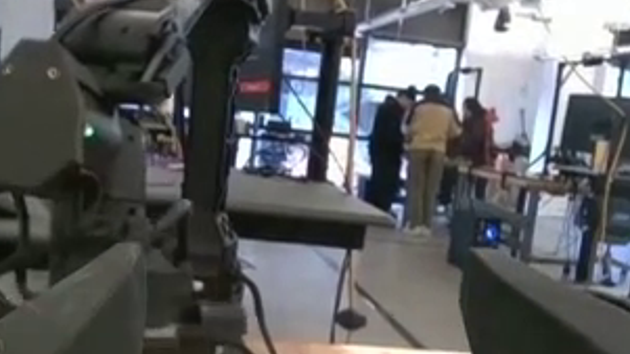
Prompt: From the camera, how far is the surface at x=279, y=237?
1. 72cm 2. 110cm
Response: 2

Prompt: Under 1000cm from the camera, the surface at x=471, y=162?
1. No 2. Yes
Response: 2

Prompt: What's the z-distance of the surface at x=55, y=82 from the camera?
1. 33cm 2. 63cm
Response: 1

